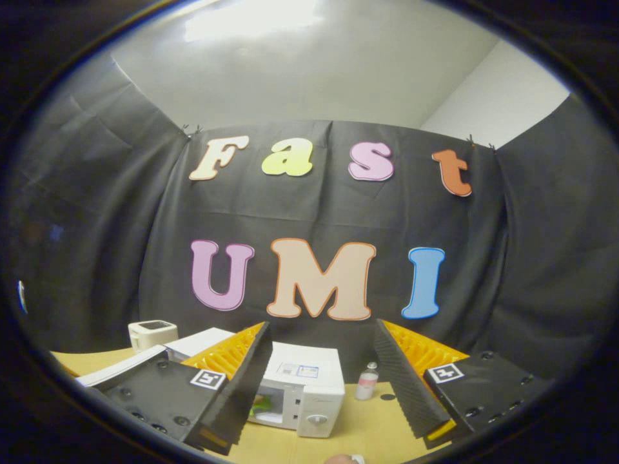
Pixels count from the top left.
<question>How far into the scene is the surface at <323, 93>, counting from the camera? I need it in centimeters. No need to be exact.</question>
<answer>158</answer>
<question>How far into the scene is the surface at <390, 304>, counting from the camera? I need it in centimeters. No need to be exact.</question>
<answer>66</answer>
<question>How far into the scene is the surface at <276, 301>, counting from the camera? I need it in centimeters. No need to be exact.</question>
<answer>69</answer>
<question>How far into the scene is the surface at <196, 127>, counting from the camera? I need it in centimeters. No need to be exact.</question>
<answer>108</answer>
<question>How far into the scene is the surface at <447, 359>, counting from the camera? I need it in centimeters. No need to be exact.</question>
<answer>6</answer>
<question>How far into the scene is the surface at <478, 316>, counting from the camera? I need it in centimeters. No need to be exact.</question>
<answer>60</answer>
